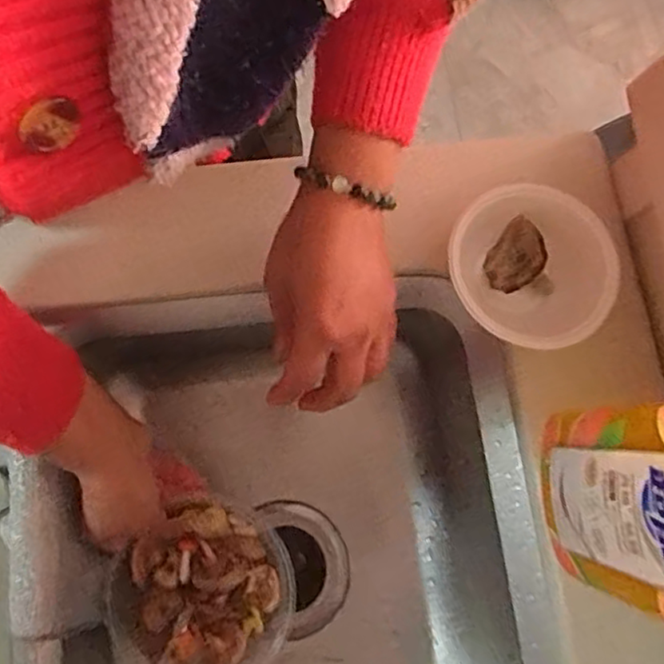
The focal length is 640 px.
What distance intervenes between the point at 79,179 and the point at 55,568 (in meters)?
0.31

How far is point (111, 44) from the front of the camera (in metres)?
0.22

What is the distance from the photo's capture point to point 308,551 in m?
0.62

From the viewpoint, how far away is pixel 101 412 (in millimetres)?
435

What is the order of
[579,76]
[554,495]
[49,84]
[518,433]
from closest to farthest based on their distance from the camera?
[49,84] < [554,495] < [518,433] < [579,76]

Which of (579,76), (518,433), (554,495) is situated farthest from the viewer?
(579,76)

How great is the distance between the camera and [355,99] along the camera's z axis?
33.1cm

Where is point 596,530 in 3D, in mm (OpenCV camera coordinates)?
(141, 103, 372)

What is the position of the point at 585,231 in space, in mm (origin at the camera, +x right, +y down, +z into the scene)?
(170, -71, 442)

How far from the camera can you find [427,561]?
0.60m

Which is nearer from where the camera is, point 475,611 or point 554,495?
point 554,495

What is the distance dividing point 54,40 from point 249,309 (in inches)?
11.79

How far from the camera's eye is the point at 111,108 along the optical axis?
236mm

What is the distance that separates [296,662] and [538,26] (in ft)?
4.63

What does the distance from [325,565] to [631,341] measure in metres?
0.33

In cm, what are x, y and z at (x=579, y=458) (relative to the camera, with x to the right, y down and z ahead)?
(14.1, 6.9, 39.1)

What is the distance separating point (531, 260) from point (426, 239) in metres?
0.08

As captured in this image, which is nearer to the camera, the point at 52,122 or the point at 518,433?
the point at 52,122

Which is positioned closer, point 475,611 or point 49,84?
point 49,84

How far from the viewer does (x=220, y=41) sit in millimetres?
235

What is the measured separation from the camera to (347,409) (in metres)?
0.63

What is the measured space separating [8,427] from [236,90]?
24.0cm

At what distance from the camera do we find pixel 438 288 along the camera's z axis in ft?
1.59
